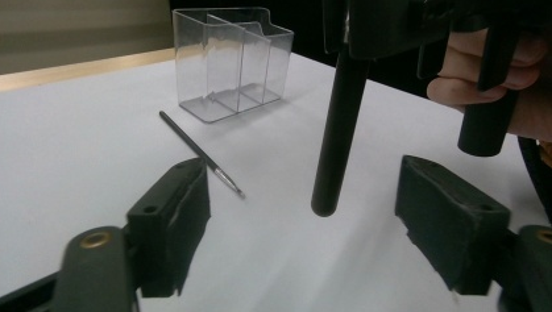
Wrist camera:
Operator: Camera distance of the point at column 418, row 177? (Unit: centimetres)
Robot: Approximately 8.6 cm.
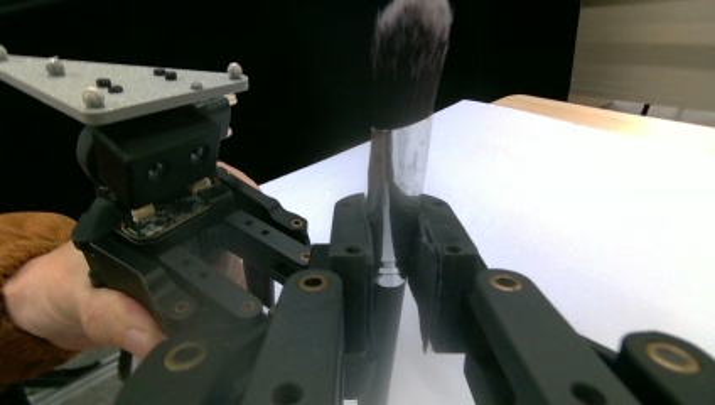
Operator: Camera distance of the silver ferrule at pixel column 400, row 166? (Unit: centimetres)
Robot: Approximately 7.9 cm.
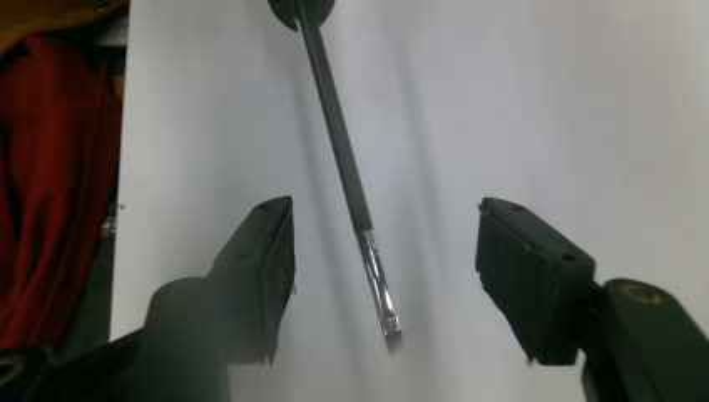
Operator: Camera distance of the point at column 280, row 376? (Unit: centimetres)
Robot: Approximately 15.9 cm.
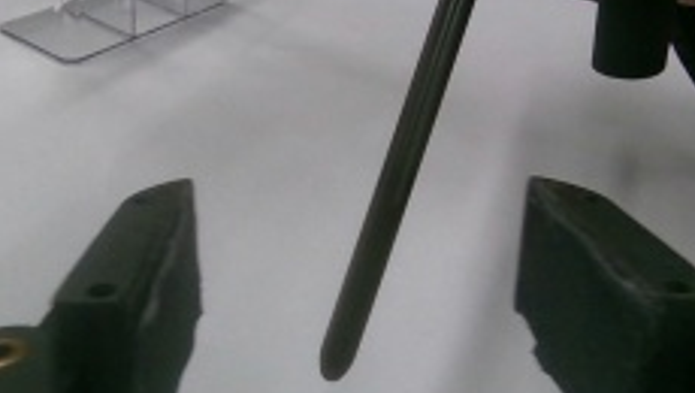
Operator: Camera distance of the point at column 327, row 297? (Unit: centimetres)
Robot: Approximately 22.2 cm.
